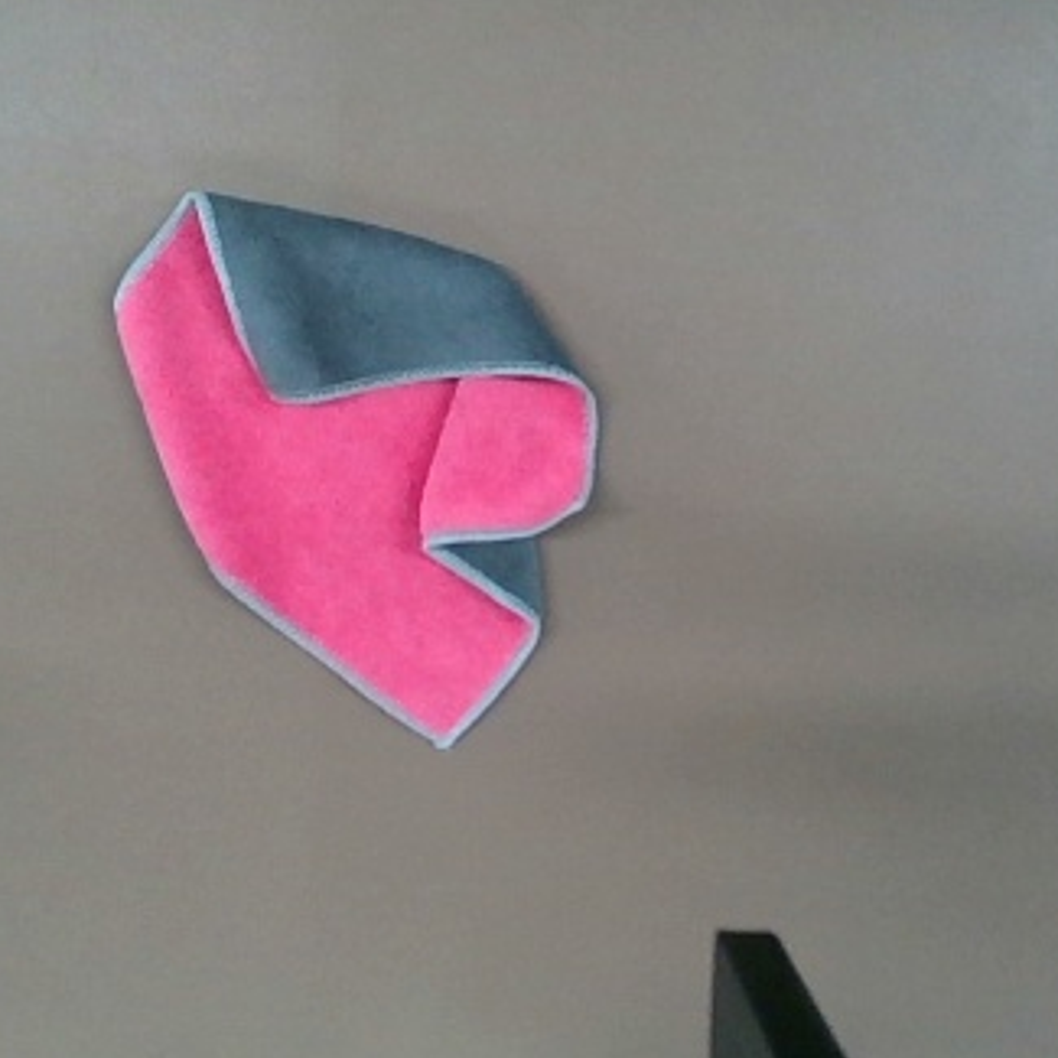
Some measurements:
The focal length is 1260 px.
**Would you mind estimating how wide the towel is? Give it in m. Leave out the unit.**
0.223

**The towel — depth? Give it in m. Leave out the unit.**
0.564

